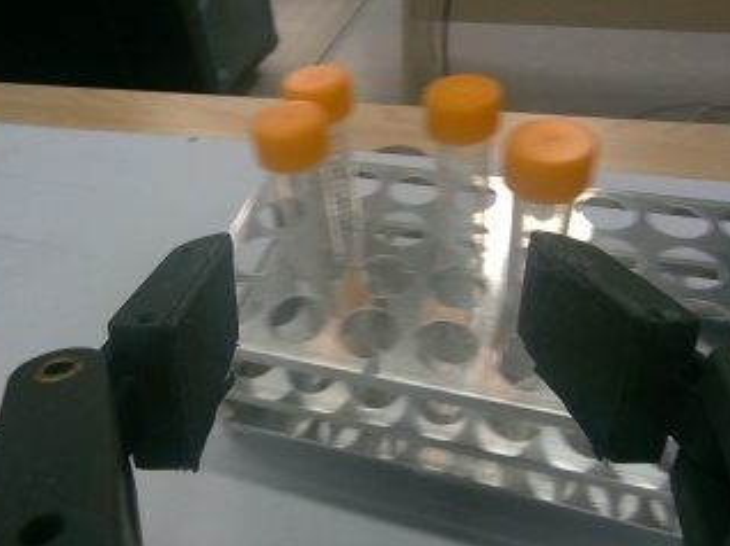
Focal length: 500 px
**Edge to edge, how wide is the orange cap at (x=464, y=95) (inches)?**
0.7 inches

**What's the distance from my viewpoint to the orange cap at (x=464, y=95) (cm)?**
13.4 centimetres

